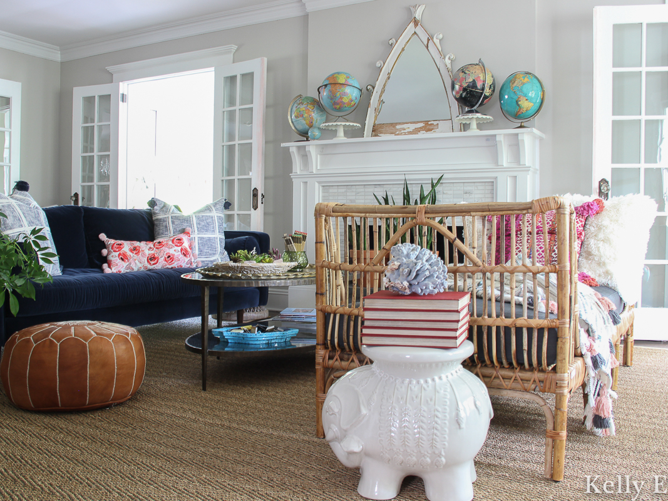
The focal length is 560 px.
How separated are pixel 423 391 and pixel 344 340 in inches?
16.4

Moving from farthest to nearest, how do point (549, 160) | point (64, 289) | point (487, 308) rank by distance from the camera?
point (549, 160)
point (64, 289)
point (487, 308)

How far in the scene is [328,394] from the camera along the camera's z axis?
1.42 m

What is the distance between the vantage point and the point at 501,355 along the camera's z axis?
4.98 ft

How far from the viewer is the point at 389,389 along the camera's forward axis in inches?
52.5

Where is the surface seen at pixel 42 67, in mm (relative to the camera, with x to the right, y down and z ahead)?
(-3103, -1940, 5963)

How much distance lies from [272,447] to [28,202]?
79.0 inches

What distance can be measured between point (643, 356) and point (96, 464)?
280cm

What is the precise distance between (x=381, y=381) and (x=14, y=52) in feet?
19.6

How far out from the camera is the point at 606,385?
175cm

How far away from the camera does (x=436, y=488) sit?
4.40ft

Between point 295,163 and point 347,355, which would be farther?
point 295,163

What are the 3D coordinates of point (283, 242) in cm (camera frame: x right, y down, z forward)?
(-45, -7, 496)

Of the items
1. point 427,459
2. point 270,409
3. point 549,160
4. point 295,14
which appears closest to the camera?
point 427,459

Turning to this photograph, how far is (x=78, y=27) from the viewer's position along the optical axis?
214 inches

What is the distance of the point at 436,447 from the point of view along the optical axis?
4.22 ft

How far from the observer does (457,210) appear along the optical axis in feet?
4.96

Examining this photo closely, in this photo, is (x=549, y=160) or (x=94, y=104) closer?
(x=549, y=160)

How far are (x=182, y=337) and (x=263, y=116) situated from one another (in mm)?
2252

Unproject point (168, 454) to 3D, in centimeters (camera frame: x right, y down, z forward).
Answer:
(-48, 59, 163)

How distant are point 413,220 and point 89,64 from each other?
552 centimetres

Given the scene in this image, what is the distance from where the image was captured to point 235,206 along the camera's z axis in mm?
5030

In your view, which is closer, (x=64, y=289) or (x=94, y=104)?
(x=64, y=289)
